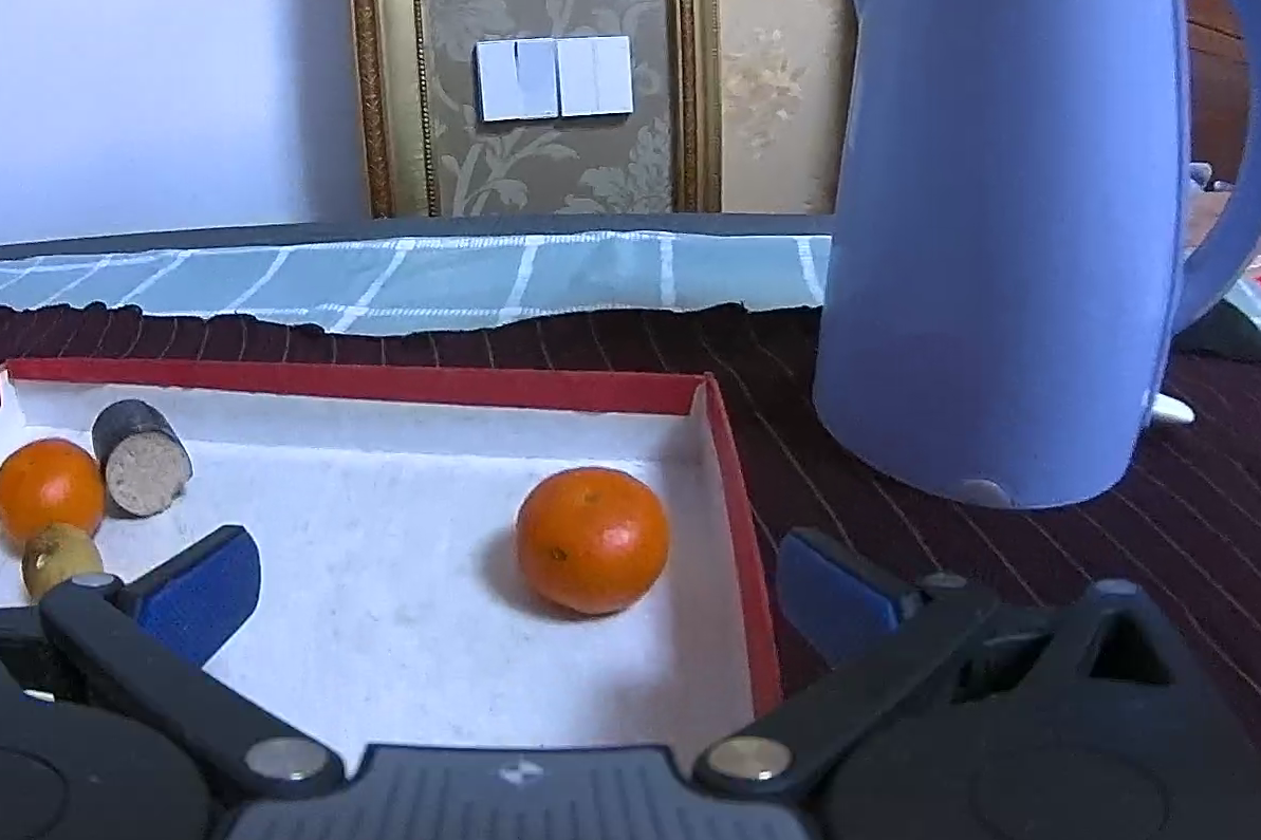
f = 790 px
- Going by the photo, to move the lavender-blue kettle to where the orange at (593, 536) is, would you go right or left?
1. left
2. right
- 1.
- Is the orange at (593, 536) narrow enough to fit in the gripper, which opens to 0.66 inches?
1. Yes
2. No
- 2.
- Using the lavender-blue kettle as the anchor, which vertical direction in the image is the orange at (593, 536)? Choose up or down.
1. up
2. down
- 2.
